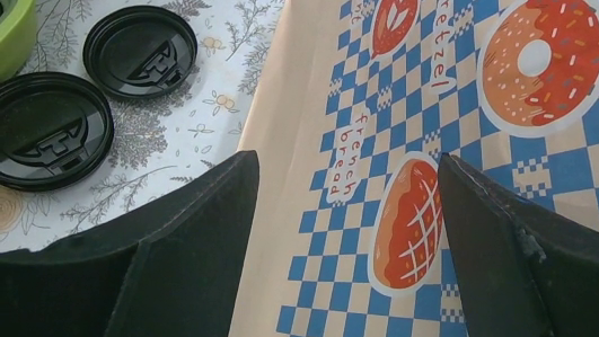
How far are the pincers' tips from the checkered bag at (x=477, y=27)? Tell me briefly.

Close to 0.074 m.

